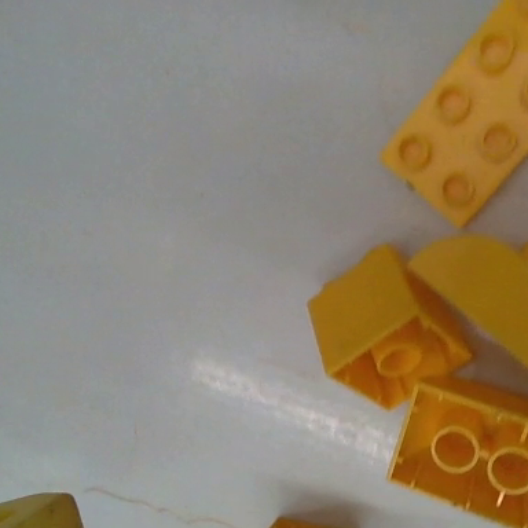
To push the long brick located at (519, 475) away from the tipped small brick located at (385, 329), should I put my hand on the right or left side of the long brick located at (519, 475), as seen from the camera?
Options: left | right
left
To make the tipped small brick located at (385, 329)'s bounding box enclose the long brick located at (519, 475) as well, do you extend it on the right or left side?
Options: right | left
right
